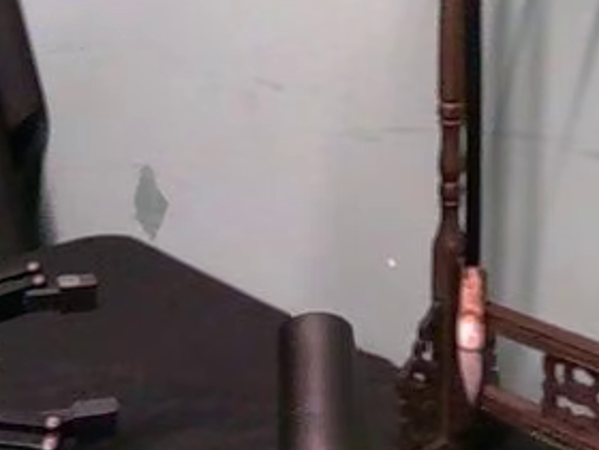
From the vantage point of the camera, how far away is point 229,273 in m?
0.74

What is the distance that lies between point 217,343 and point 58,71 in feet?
1.40

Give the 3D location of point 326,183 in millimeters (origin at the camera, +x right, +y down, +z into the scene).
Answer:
(19, -30, 599)

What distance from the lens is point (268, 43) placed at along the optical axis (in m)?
0.61

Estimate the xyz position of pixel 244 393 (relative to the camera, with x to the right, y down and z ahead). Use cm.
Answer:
(-3.6, 11.2, 56.0)

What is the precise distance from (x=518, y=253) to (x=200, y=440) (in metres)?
0.22

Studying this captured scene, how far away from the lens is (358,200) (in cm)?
57.7

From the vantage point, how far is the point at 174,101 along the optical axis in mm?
735

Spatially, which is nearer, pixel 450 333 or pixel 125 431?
pixel 450 333

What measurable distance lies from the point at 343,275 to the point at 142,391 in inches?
6.42

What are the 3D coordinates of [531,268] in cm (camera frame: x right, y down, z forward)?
(12.9, 2.4, 47.1)

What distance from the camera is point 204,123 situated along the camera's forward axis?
707mm

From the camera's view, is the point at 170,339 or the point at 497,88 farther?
the point at 170,339

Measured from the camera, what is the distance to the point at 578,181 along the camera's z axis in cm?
43.2

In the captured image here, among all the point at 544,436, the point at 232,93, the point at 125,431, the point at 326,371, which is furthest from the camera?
the point at 232,93

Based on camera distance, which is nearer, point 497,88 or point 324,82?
point 497,88

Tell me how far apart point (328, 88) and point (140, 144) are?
295 millimetres

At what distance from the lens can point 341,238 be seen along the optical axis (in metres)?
0.60

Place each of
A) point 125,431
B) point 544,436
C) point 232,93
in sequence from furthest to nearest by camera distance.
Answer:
point 232,93, point 125,431, point 544,436

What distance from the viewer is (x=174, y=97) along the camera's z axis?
0.73 meters

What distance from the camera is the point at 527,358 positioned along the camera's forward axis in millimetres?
459

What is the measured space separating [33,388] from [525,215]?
0.36m

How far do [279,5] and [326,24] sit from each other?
5.1 centimetres
